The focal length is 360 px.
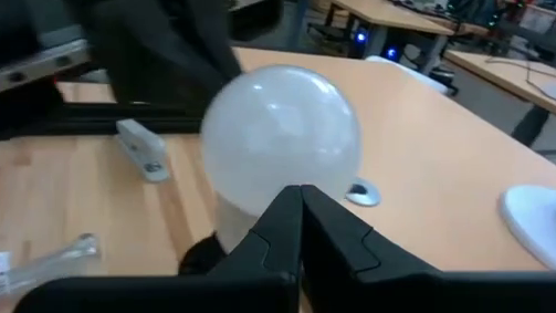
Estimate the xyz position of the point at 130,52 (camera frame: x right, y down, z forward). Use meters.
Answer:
(-0.068, -0.048, 0.163)

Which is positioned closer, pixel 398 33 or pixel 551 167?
pixel 551 167

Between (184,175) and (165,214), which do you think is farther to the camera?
(184,175)

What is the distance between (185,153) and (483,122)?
853mm

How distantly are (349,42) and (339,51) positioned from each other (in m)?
0.125

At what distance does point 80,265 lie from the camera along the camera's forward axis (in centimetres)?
37.3

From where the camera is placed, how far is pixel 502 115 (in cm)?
312.7

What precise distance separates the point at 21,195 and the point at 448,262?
1.825 ft

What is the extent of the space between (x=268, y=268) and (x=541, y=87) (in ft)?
5.238

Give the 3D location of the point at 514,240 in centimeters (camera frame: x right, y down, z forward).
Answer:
(37.8, 13.4, 58.5)

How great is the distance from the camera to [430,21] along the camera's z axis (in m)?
2.613

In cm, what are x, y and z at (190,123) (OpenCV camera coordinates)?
(-15.2, -5.8, 62.3)

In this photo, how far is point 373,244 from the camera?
70 mm

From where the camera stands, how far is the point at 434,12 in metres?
2.900

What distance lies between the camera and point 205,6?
0.556ft

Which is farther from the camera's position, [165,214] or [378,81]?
[378,81]

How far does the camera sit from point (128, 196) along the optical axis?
47.0 centimetres

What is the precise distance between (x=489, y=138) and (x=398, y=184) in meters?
0.439

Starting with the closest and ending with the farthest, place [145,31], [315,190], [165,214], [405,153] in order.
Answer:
[315,190]
[145,31]
[165,214]
[405,153]

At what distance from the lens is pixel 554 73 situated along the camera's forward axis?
1.609m

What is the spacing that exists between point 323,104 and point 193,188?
1.387 feet

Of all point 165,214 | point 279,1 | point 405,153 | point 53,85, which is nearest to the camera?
point 53,85

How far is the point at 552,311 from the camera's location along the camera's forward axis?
37 mm
